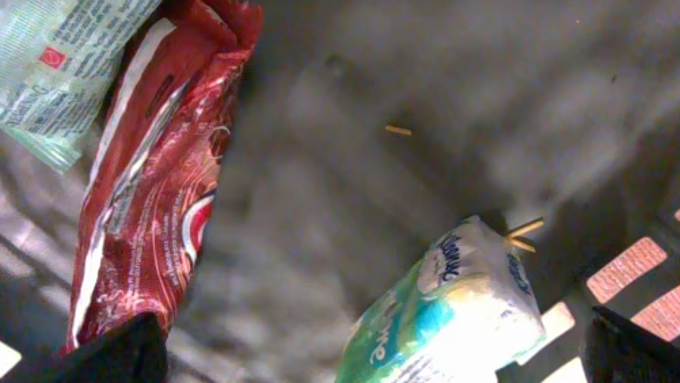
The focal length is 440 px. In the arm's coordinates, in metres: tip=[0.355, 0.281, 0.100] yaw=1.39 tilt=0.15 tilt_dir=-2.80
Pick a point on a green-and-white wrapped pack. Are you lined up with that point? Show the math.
Green-and-white wrapped pack: at (443, 327)
Spot straight below the gripper: (388, 198)
Offset right in the image ≈ 0.019 m
Offset up in the image ≈ -0.019 m
Image right, in the arm's axes = (cos(yaw), sin(yaw)) = (cos(1.39), sin(1.39)) = (0.180, 0.984)
Image up, in the arm's axes = (-sin(yaw), cos(yaw)) = (-0.984, 0.180)
Move = offset right × image right + offset up × image up = 0.019 × (0.180, 0.984) + (-0.019) × (-0.984, 0.180) = (0.022, 0.015) m
Target = tip + move = (0.355, 0.281) + (0.022, 0.015) = (0.377, 0.296) m
Length of the move = √(0.022² + 0.015²) = 0.027 m
Lined up (within 0.02 m)? 0.027 ≥ 0.02, so no
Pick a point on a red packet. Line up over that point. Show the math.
Red packet: at (144, 205)
Spot straight below the gripper: (388, 198)
Offset right in the image ≈ -0.084 m
Offset up in the image ≈ 0.004 m
Image right, in the arm's axes = (cos(yaw), sin(yaw)) = (cos(1.39), sin(1.39)) = (0.180, 0.984)
Image up, in the arm's axes = (-sin(yaw), cos(yaw)) = (-0.984, 0.180)
Move = offset right × image right + offset up × image up = -0.084 × (0.180, 0.984) + 0.004 × (-0.984, 0.180) = (-0.019, -0.082) m
Target = tip + move = (0.355, 0.281) + (-0.019, -0.082) = (0.336, 0.199) m
Length of the move = √((-0.019)² + (-0.082)²) = 0.084 m
Lined up already (within 0.02 m)? 0.084 ≥ 0.02, so no
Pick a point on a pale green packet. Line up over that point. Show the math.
Pale green packet: at (50, 27)
Spot straight below the gripper: (388, 198)
Offset right in the image ≈ -0.093 m
Offset up in the image ≈ 0.062 m
Image right, in the arm's axes = (cos(yaw), sin(yaw)) = (cos(1.39), sin(1.39)) = (0.180, 0.984)
Image up, in the arm's axes = (-sin(yaw), cos(yaw)) = (-0.984, 0.180)
Move = offset right × image right + offset up × image up = -0.093 × (0.180, 0.984) + 0.062 × (-0.984, 0.180) = (-0.078, -0.080) m
Target = tip + move = (0.355, 0.281) + (-0.078, -0.080) = (0.277, 0.201) m
Length of the move = √((-0.078)² + (-0.080)²) = 0.112 m
Lined up already (within 0.02 m)? 0.112 ≥ 0.02, so no
